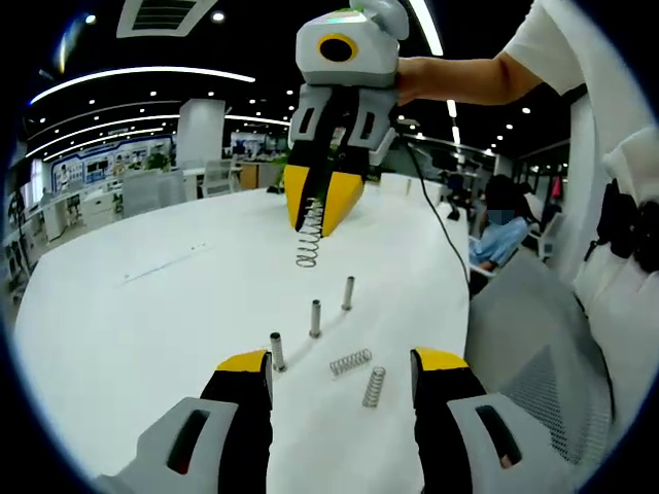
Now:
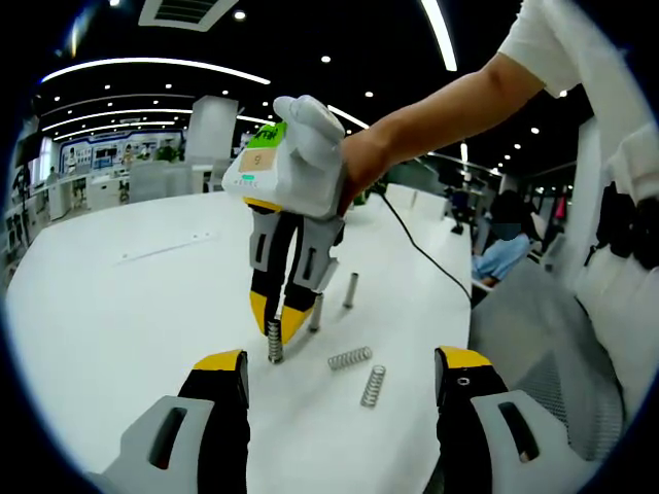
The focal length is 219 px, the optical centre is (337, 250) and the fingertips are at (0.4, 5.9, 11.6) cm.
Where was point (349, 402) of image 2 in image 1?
[351, 404]
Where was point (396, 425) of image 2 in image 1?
[397, 424]
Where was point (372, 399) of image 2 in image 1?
[374, 400]
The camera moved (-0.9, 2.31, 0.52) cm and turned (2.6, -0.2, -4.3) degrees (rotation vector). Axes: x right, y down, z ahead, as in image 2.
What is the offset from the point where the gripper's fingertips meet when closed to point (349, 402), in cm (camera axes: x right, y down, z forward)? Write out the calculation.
In image 1: (351, 404)
Lens distortion: too large to triangulate
Depth by eye ≈ 18.4 cm
Right of the camera ≈ 1.2 cm
Down from the camera ≈ 15.6 cm
Offset = (right, down, depth) − fingertips = (1.2, 15.6, 18.4) − (0.4, 5.9, 11.6) = (0.8, 9.7, 6.8) cm
Would closing now pinch that exact spot? no
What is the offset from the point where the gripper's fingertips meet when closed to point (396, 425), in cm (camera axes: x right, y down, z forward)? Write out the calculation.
In image 1: (397, 424)
Lens distortion: too large to triangulate
Depth by eye ≈ 16.0 cm
Right of the camera ≈ 5.9 cm
Down from the camera ≈ 17.5 cm
Offset = (right, down, depth) − fingertips = (5.9, 17.5, 16.0) − (0.4, 5.9, 11.6) = (5.5, 11.6, 4.4) cm
Would closing now pinch that exact spot? no
